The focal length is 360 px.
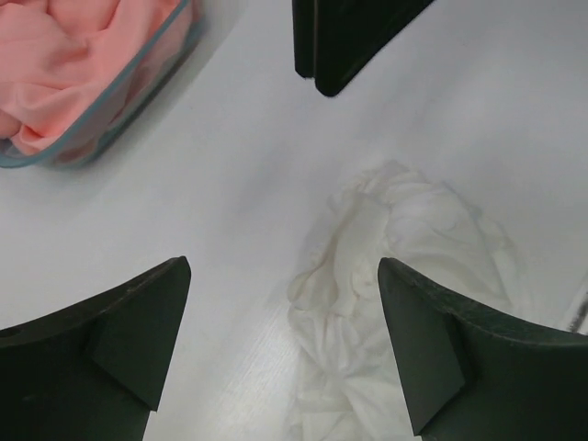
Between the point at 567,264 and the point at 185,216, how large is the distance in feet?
1.43

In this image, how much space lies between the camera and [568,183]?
0.40 metres

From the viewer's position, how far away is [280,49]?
1.604 feet

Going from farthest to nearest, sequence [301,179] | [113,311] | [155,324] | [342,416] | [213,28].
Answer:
[213,28], [301,179], [342,416], [155,324], [113,311]

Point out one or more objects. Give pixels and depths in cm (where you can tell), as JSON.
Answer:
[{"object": "white skirt", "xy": [445, 246], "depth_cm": 40.1}, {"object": "pink skirt", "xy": [55, 64], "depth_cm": 42.2}, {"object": "teal see-through tub", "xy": [138, 96]}]

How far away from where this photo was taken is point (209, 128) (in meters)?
0.47

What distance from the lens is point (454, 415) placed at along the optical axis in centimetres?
8.2

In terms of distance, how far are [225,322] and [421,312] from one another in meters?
0.34

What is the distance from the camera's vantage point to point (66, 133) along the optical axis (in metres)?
0.41

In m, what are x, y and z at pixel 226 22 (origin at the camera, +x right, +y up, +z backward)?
(-0.101, 0.292, -0.512)

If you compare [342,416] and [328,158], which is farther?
[328,158]

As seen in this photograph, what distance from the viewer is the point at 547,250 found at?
15.28 inches

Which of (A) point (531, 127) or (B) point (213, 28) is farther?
(B) point (213, 28)

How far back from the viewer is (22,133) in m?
0.43

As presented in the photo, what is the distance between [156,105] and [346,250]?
326 millimetres

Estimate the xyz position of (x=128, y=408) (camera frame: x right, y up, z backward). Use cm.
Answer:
(-4.6, -5.0, -9.8)

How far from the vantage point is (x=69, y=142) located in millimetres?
424

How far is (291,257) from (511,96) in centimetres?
33.2
